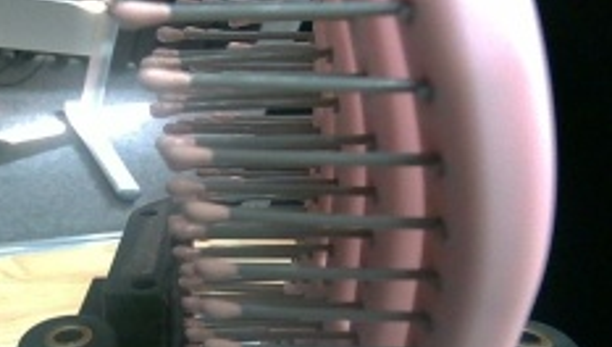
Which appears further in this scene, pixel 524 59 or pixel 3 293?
pixel 3 293

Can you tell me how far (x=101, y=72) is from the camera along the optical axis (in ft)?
5.414

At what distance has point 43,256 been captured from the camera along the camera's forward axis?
1.255 feet

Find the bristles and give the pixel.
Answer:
(284, 230)

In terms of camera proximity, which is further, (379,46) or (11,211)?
(11,211)

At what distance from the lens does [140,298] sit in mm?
79

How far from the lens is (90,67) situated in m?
1.642

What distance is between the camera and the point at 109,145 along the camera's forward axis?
1.634 meters

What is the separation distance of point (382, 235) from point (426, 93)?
1.7 cm

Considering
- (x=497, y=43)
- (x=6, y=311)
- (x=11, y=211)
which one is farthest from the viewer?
(x=11, y=211)

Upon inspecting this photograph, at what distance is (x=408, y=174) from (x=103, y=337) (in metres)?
0.043

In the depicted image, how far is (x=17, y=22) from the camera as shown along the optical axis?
4.736 ft

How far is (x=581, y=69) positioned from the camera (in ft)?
3.691

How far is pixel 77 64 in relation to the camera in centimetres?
208.6

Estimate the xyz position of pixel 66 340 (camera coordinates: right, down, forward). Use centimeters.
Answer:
(-3.2, 2.2, 7.0)

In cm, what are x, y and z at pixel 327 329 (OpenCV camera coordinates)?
(0.3, 2.0, 7.3)

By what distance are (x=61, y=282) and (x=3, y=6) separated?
4.253 ft
